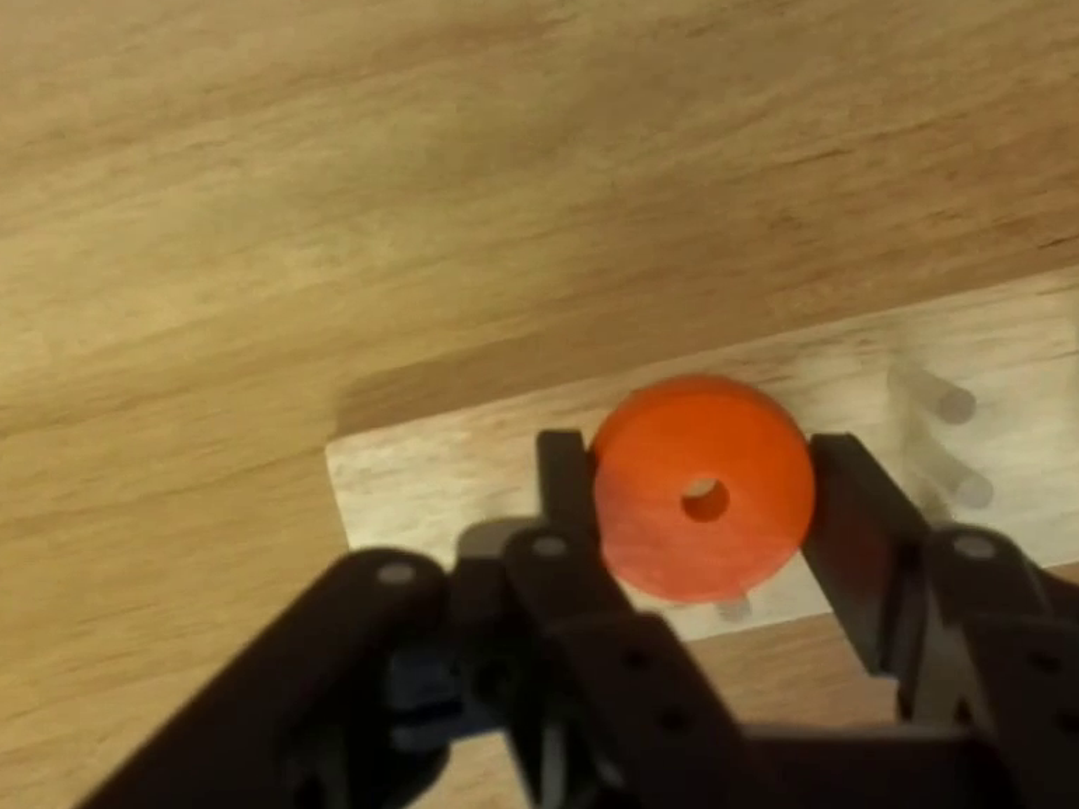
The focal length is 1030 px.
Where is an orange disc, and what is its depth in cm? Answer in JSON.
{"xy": [702, 480], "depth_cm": 16.1}
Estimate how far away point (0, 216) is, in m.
0.20
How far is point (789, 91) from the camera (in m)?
0.19
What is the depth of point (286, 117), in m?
0.20
